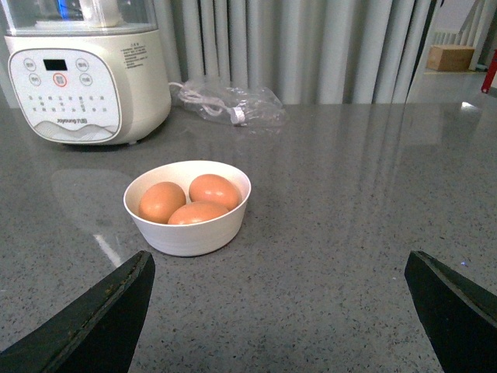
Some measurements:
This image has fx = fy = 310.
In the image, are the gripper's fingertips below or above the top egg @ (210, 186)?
Below.
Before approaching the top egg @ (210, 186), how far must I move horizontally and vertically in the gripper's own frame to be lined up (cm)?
4.7 to the left, then 7.8 down
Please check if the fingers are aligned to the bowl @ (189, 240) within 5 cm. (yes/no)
No.
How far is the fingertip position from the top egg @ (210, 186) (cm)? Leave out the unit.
20.8
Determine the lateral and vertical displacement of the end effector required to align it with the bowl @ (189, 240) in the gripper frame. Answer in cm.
5.7 to the left, then 9.2 down
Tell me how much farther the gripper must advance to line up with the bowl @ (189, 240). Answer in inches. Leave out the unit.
4.8
